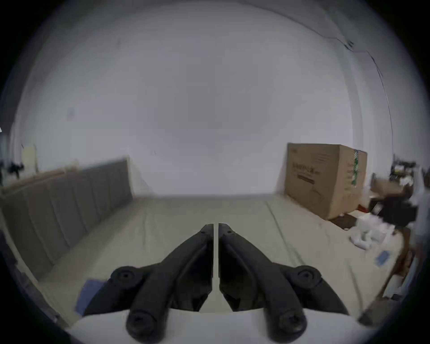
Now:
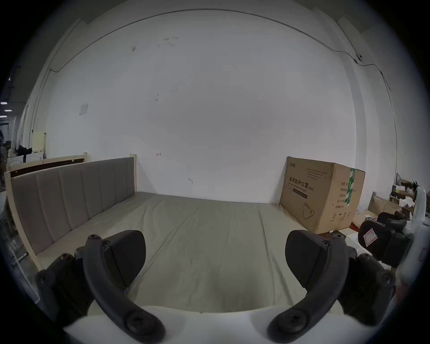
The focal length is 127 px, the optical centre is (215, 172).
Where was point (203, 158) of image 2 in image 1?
[201, 153]
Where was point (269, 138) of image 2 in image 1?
[268, 125]
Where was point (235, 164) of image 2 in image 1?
[235, 156]
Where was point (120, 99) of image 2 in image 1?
[107, 101]
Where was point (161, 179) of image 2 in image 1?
[158, 180]
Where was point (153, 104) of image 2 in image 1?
[143, 102]
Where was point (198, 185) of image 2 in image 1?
[199, 182]
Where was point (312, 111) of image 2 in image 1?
[307, 96]
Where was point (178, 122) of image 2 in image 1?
[171, 118]
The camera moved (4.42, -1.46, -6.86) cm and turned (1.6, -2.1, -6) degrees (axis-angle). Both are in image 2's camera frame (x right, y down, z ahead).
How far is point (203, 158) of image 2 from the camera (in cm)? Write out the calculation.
In image 1: (201, 153)
Lens distortion: small
Corrected for the turn = (201, 153) rotated by (-1.6, 2.1, 6) degrees = (208, 156)
Shift in x = 208 - 203 = 5 px, too small to triangulate
Depth ~ 113.1 cm
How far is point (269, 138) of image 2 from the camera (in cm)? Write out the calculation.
In image 1: (268, 125)
Lens distortion: too large to triangulate
Depth ~ 111.0 cm
